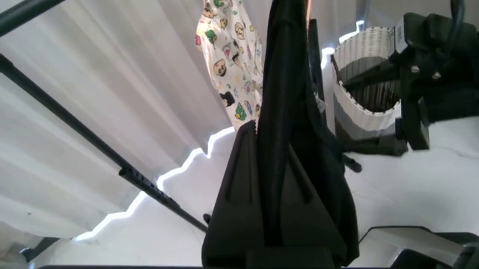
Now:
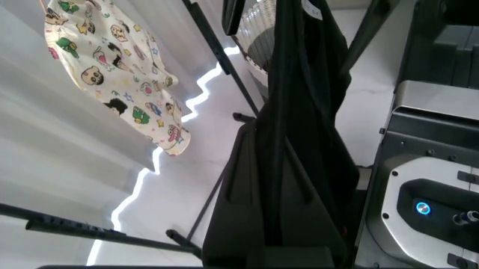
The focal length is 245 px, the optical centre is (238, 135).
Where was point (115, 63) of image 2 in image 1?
[233, 59]
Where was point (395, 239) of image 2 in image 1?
out of view
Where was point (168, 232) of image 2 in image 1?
[205, 215]
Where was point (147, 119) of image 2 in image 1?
[245, 116]
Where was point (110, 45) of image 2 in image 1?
[234, 41]
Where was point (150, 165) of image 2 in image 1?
[204, 147]
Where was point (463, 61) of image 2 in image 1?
out of view
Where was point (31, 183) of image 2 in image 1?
[112, 130]
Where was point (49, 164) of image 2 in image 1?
[130, 118]
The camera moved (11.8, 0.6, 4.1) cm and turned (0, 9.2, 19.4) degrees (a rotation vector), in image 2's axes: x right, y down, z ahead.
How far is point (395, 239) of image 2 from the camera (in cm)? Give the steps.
Same point in image 1: out of view, so can't triangulate
Depth ≈ 30.7 cm
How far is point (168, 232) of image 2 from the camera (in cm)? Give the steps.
Same point in image 1: (205, 215)
Lens distortion: small
Without the rotation = (205, 215) rotated by (0, -9.2, -19.4) degrees = (194, 230)
Disparity in x = 194 - 168 = 26 px
Pixels from centre = 194 - 238 = -44 px
Depth = (focal length * move right - pixels from centre * move ahead) / disparity = (245 * 11.8 - (-44) * 4.1) / 26 = (2891 - (-180.4)) / 26 = 3071.4 / 26 = 118.1 cm
